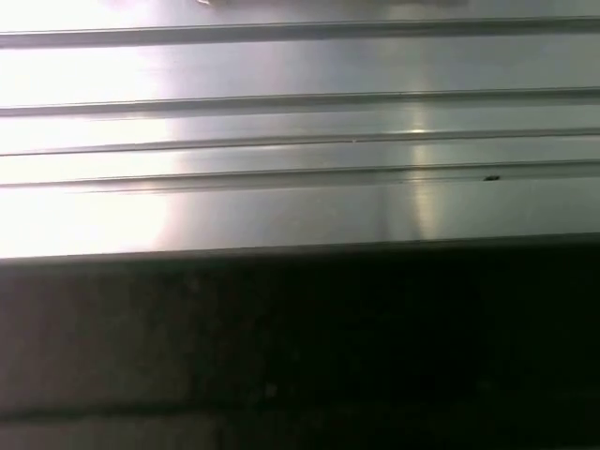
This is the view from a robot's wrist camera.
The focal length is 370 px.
### How far is the point at (x=535, y=174) from where the picture was taken?
20.4 cm

### Depth estimate for the point at (x=422, y=125), please.
20.0 cm

### the point at (x=234, y=159) further than 28 cm from cam
Reply YES or NO.
NO

### depth from camera for the point at (x=346, y=198)
20.5 cm

